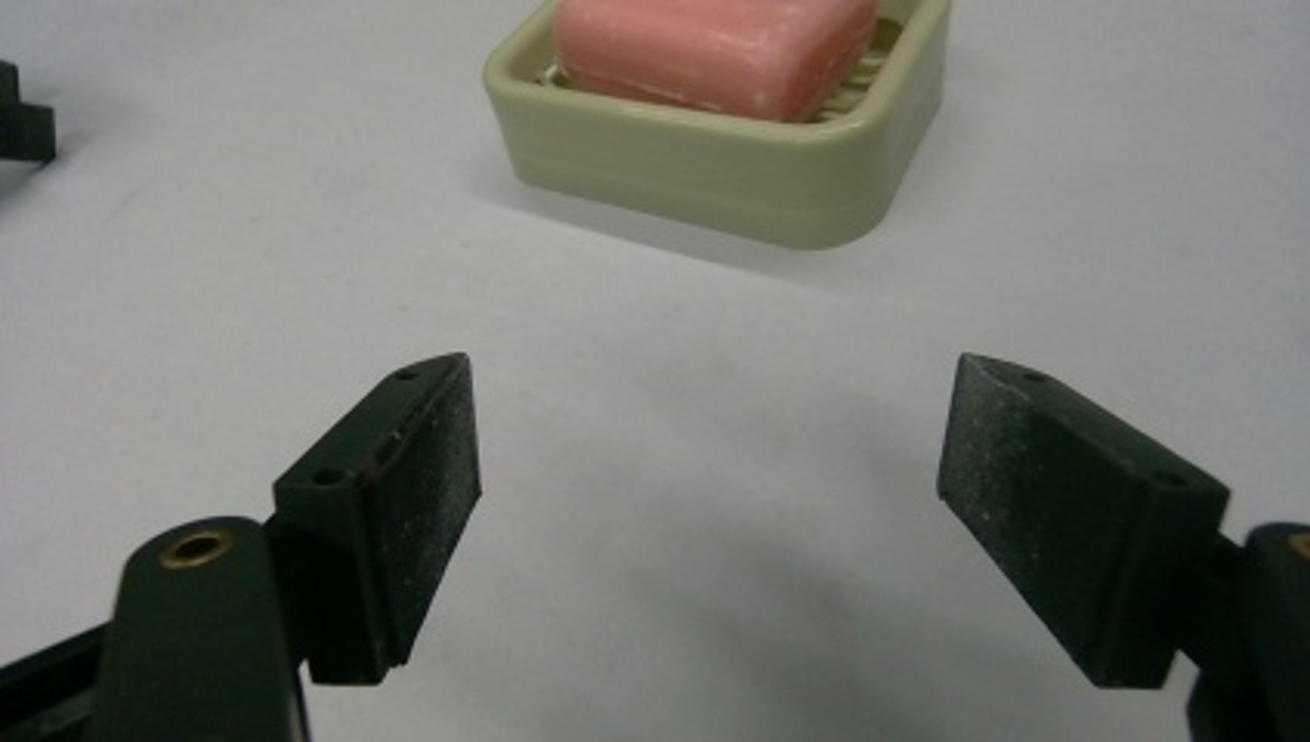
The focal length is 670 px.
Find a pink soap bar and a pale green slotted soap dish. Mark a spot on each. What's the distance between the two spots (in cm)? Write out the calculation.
Pink soap bar: at (743, 57), depth ≈ 15.9 cm
Pale green slotted soap dish: at (783, 183), depth ≈ 16.2 cm
Gap in the image plane ≈ 3.1 cm
Depth gap = 16.2 − 15.9 = 0.3 cm
Straight-line distance = √(gap in the image plane² + depth gap²) = √(3.1² + 0.3²) = 3.1 cm
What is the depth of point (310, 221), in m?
0.227
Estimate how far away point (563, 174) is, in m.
0.201
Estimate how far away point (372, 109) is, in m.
0.261
